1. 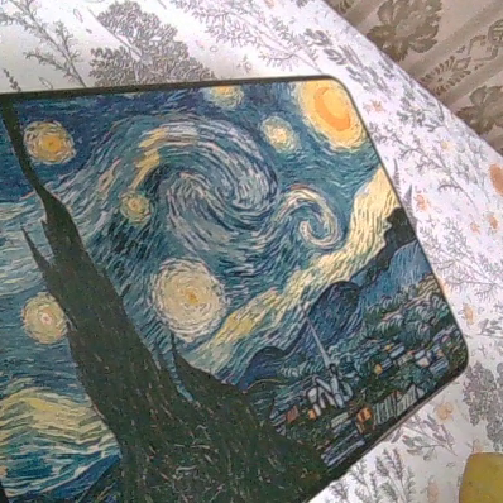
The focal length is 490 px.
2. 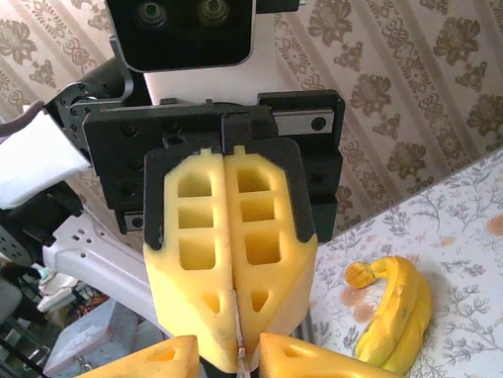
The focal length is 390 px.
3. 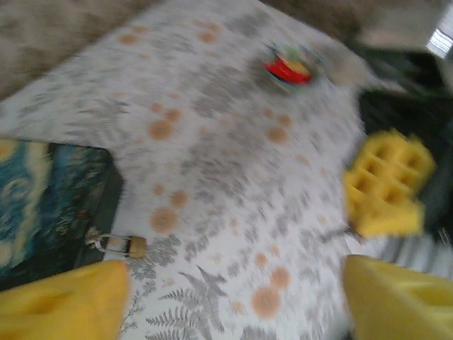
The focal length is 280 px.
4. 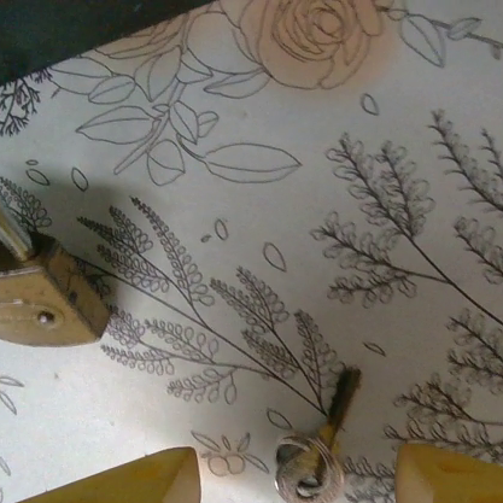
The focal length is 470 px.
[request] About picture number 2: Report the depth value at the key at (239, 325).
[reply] 10.1 centimeters
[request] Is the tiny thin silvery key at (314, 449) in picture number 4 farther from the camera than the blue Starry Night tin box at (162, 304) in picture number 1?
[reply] no
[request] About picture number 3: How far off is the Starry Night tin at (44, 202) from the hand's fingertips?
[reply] 34.5 centimeters
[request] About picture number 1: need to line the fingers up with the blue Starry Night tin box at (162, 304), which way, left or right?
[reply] left
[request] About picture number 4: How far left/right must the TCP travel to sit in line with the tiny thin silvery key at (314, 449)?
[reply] right by 0.4 centimeters
